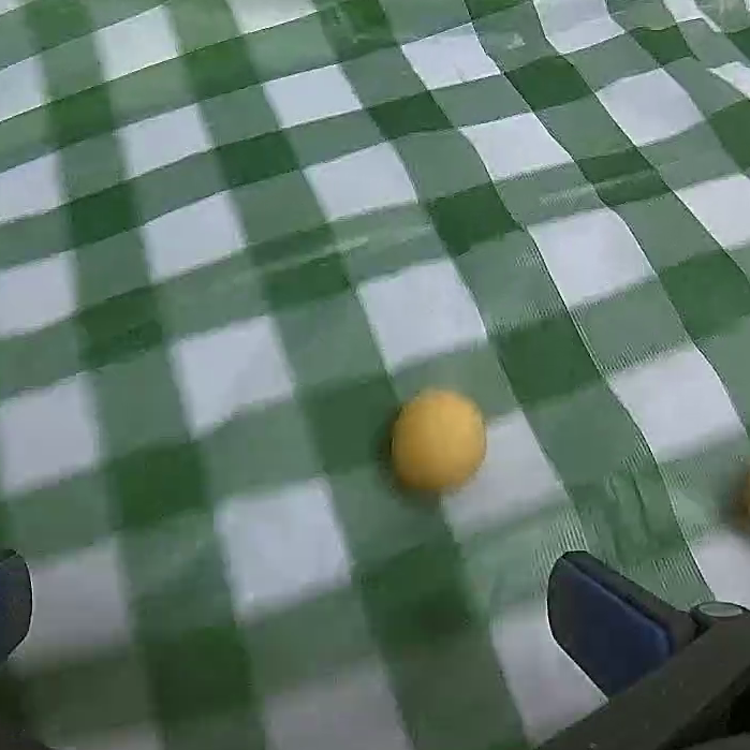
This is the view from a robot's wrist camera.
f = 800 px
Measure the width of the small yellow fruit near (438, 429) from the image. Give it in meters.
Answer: about 0.025 meters
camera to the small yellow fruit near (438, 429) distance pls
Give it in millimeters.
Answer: about 206 millimeters
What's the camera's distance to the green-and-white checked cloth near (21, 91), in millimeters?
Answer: about 325 millimeters
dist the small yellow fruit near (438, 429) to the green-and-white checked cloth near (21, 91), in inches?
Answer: about 9.5 inches
